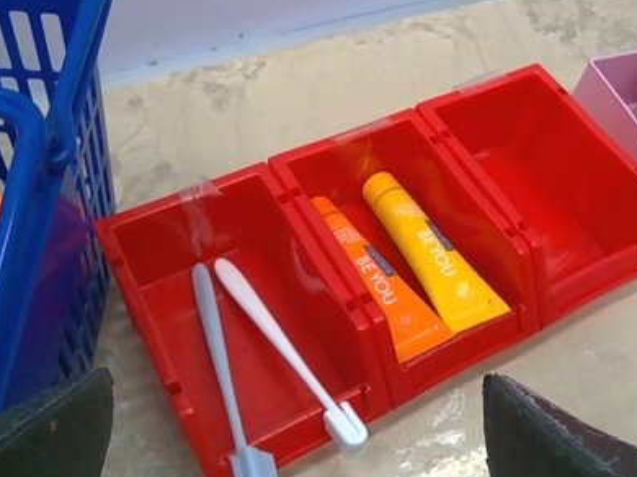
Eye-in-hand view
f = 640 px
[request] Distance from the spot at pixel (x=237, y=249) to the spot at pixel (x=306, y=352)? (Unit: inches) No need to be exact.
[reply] 4
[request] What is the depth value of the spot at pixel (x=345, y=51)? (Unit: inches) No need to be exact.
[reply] 24
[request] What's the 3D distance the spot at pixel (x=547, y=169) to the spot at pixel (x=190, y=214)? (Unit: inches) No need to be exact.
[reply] 12
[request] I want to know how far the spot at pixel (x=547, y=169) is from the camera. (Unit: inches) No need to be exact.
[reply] 21
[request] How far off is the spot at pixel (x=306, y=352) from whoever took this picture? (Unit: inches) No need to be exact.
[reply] 17
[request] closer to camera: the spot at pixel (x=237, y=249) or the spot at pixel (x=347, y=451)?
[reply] spot at pixel (x=347, y=451)
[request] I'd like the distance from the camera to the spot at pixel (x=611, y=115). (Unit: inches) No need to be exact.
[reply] 20
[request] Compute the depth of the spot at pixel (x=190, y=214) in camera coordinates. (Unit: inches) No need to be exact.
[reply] 17
